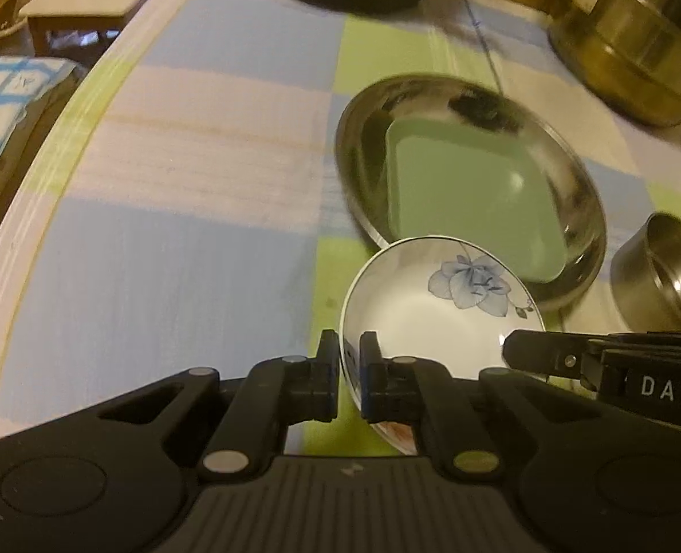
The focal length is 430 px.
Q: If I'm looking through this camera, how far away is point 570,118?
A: 39.3 centimetres
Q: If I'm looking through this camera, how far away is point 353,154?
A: 26.2 centimetres
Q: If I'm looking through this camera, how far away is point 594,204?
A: 28.8 centimetres
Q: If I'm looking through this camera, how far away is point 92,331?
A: 20.6 centimetres
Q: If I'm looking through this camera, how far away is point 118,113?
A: 27.7 centimetres
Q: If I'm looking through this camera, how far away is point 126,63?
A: 30.4 centimetres
